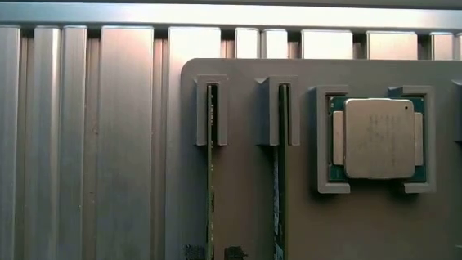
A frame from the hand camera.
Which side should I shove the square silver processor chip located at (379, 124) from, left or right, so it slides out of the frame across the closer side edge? left
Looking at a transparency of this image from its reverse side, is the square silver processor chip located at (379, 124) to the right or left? left
